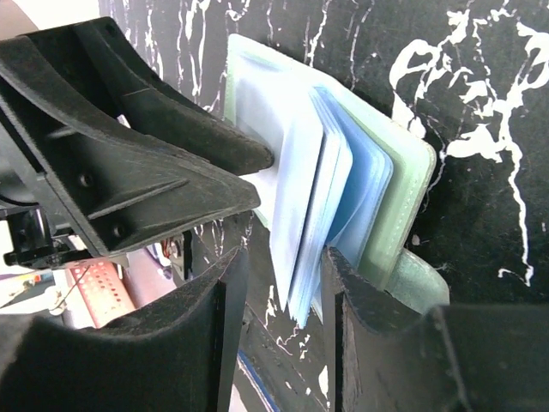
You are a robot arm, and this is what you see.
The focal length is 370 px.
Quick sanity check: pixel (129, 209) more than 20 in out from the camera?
No.
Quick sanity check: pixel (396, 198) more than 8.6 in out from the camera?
No.
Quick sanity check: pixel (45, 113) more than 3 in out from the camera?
Yes.
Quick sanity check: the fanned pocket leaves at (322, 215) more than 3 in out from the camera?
Yes.
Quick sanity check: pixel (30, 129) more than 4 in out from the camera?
Yes.
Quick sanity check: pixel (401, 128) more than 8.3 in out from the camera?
No.
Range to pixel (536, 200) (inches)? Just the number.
4.1
